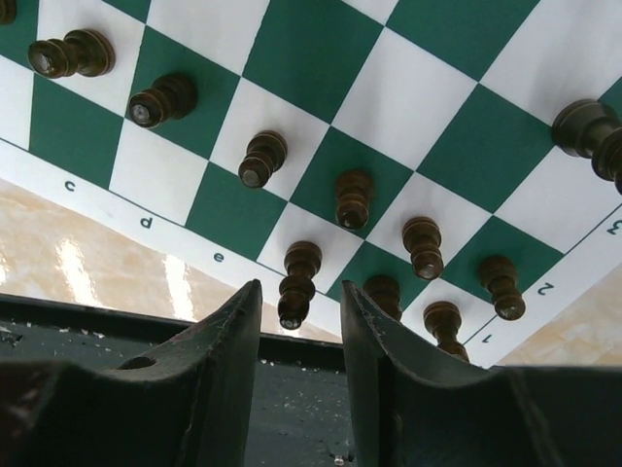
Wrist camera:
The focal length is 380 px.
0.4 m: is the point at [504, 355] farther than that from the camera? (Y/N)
N
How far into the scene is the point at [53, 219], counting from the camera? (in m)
0.186 m
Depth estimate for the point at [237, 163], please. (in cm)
15.6 cm
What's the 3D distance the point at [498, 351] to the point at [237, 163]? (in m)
0.157 m
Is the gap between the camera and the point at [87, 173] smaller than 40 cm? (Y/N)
Y
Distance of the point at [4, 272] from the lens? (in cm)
21.2 cm
